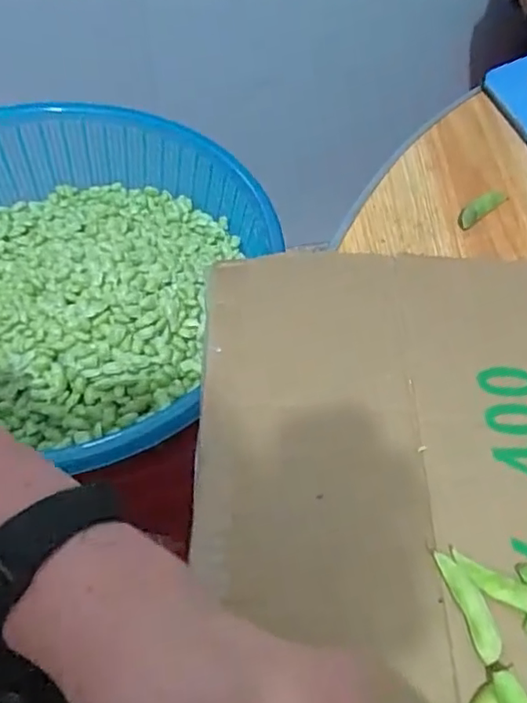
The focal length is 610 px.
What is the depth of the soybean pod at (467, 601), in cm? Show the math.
Edge pixels: (440, 551), (492, 665)
Physical size: about 5.7 cm
Size in the image = sqrt((492 - 440)^2 + (665 - 551)^2) = 125 px
Depth = focal length * physical size / size in the image = 610 * 5.7 / 125 = 27.8 cm
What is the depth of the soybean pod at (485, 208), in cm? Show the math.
Edge pixels: (459, 226), (502, 192)
Physical size: about 4.0 cm
Size in the image = sqrt((502 - 459)^2 + (226 - 192)^2) = 55 px
Depth = focal length * physical size / size in the image = 610 * 4.0 / 55 = 44.4 cm
